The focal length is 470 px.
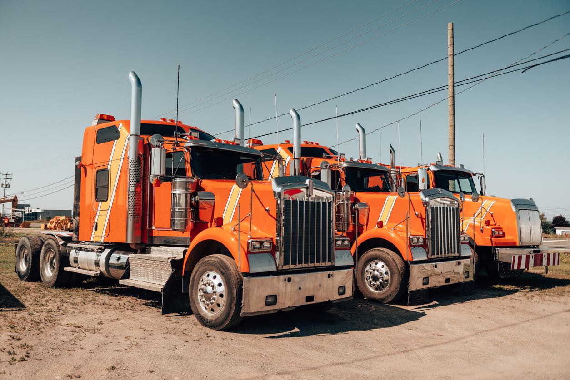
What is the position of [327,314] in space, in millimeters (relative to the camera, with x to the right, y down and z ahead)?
(704, 2093, 7789)

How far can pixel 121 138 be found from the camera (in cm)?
884

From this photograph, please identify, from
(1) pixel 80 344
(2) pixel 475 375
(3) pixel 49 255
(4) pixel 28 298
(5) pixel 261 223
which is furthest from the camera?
(3) pixel 49 255

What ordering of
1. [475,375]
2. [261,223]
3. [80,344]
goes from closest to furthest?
[475,375]
[80,344]
[261,223]

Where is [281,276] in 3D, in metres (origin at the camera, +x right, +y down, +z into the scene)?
(-0.05, 1.16, 6.23)

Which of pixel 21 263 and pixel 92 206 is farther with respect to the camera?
pixel 21 263

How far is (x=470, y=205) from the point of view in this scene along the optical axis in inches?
436

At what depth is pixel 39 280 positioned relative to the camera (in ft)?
37.3

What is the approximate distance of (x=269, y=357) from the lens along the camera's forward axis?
5.30 m

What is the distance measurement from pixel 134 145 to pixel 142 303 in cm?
291

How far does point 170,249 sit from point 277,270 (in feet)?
7.42

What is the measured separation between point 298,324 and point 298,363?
6.53 feet

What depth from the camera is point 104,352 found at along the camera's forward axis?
5.35 meters

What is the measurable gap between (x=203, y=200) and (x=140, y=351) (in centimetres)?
260

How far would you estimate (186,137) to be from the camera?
314 inches

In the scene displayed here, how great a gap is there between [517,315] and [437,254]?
1.70m

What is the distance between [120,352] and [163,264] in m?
2.11

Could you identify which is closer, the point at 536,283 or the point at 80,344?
the point at 80,344

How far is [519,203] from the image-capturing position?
35.0ft

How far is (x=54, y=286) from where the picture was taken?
10383 millimetres

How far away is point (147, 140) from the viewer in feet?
27.9

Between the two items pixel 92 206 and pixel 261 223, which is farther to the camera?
pixel 92 206

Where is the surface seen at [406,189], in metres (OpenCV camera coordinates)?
(3.04, -0.02, 11.62)
